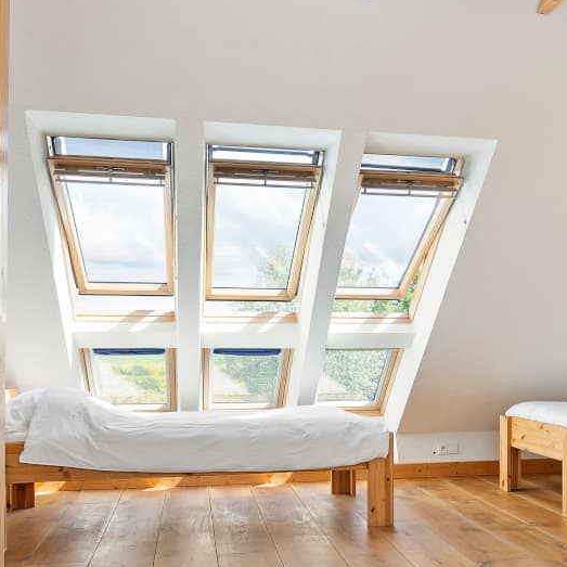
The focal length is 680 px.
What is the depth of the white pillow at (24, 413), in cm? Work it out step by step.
Opposite edges: (33, 389), (10, 442)
Actual size ≈ 29.3 cm
Size in pixels = √((33 − 10)² + (442 − 389)²) = 58 px
Depth = focal length × actual size ÷ size in pixels = 680 × 29.3 ÷ 58 = 343.5 cm
